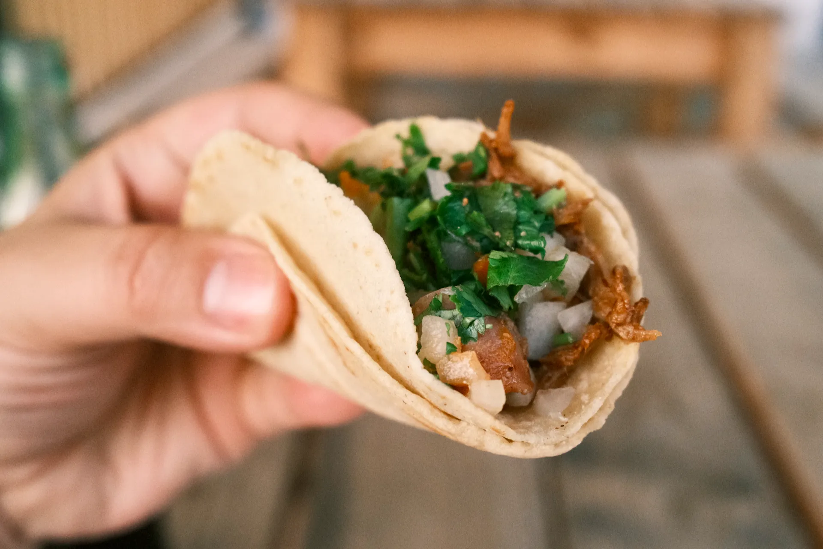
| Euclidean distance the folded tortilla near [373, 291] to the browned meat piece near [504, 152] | 4.2 centimetres |
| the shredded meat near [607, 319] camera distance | 16.3 centimetres |
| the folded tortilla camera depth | 15.8 centimetres |
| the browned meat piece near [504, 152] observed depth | 17.7 centimetres |
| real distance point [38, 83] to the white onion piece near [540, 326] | 17.9 centimetres |
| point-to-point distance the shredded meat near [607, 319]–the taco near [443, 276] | 3.2 centimetres |
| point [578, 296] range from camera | 17.4 centimetres |
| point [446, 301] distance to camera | 16.2 centimetres |
